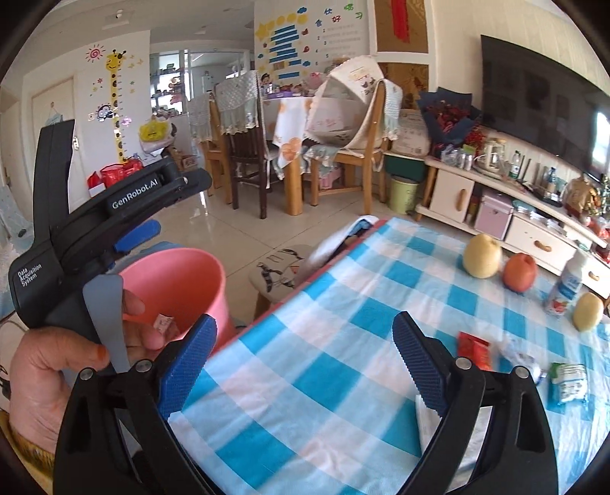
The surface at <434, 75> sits 110.9cm from the camera.
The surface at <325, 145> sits 144.0cm from the camera.
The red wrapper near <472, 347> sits 21.7cm from the camera.
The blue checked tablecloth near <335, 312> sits 30.9cm from the camera.
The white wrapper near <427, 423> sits 16.2cm from the camera.
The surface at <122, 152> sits 213.3cm from the camera.
